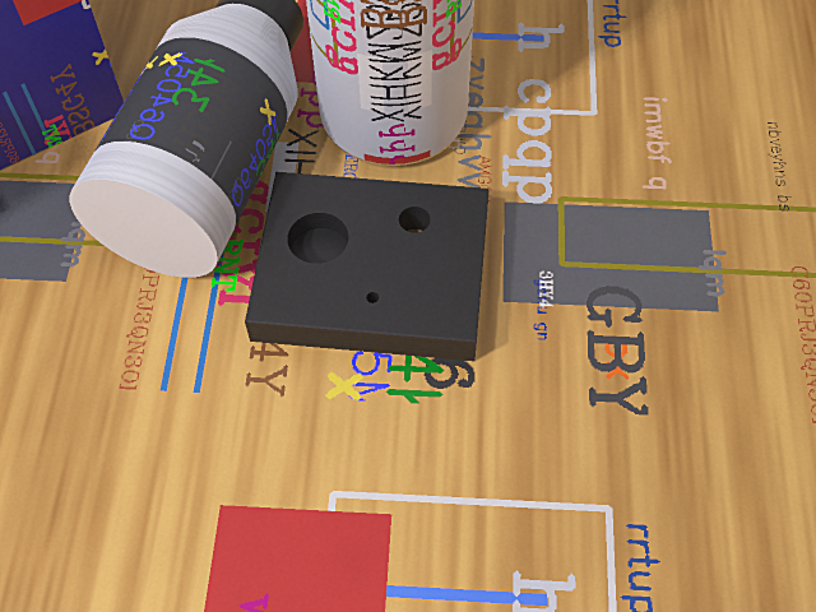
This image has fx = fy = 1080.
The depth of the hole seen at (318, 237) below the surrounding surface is 1 cm.
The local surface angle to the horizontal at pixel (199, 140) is 31°.
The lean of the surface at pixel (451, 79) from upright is 0°.
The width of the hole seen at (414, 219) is 1 cm.
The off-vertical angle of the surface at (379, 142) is 0°.
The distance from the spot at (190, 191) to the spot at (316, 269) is 5 cm.
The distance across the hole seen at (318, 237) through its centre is 2 cm.
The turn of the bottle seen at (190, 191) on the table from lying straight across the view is 72°.
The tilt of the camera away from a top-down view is 30°.
